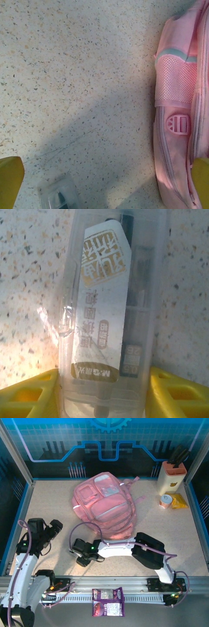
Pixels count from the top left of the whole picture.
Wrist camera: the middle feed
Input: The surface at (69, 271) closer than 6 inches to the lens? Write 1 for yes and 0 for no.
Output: 1
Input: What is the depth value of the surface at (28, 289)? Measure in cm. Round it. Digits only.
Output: 10
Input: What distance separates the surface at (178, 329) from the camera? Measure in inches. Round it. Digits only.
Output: 4
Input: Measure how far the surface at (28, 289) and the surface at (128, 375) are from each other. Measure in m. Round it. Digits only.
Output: 0.07
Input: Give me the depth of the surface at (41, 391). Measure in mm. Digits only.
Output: 69
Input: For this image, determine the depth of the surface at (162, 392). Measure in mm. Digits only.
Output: 68
